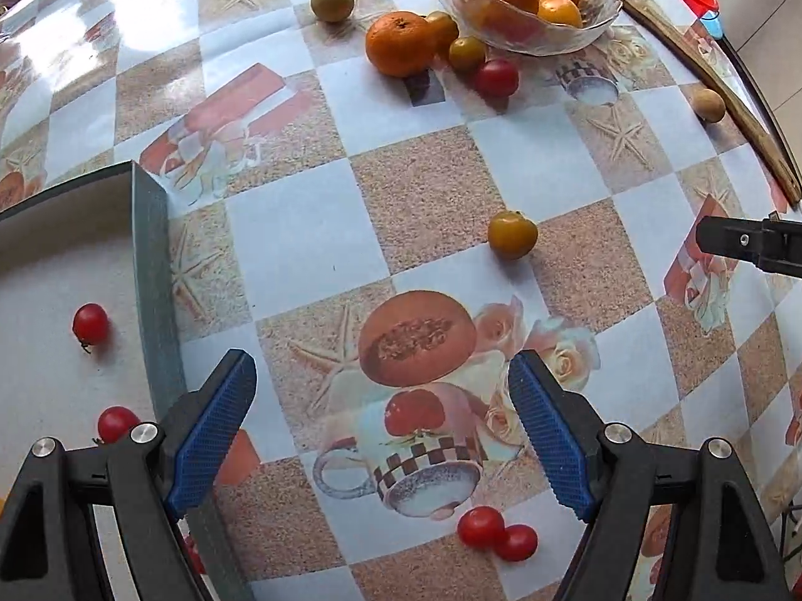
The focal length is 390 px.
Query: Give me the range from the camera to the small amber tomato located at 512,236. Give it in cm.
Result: 16.1 cm.
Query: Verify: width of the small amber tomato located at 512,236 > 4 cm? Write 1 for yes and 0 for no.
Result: 0
